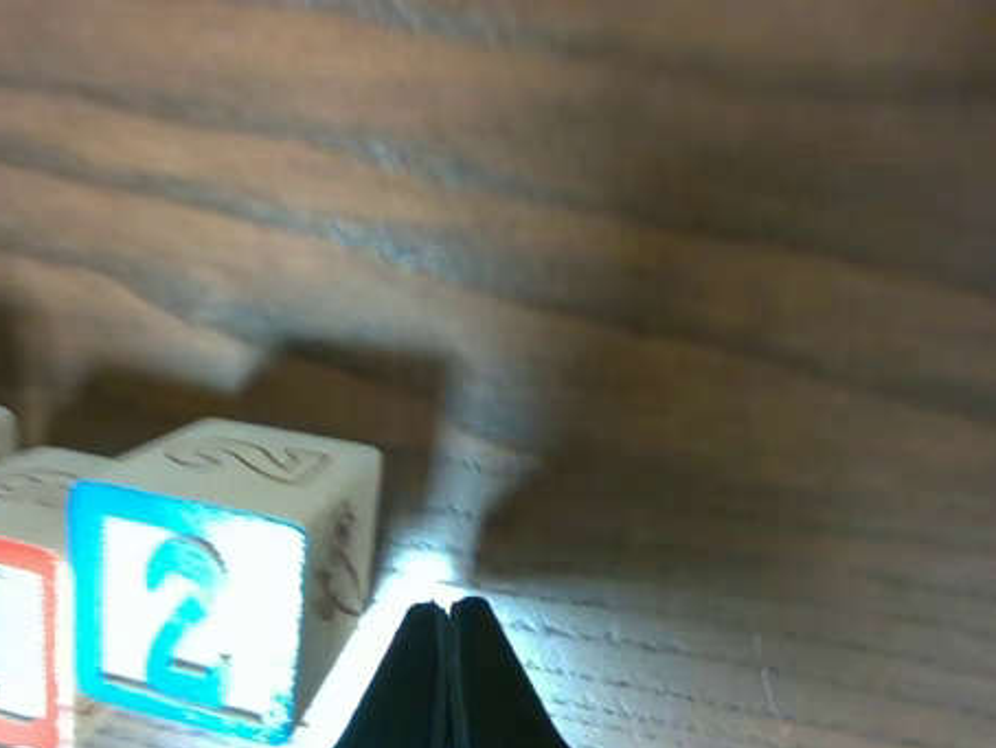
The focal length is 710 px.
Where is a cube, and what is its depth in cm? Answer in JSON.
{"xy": [222, 527], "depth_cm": 7.9}
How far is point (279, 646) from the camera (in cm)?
8.1
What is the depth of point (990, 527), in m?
0.091
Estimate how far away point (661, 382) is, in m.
0.096
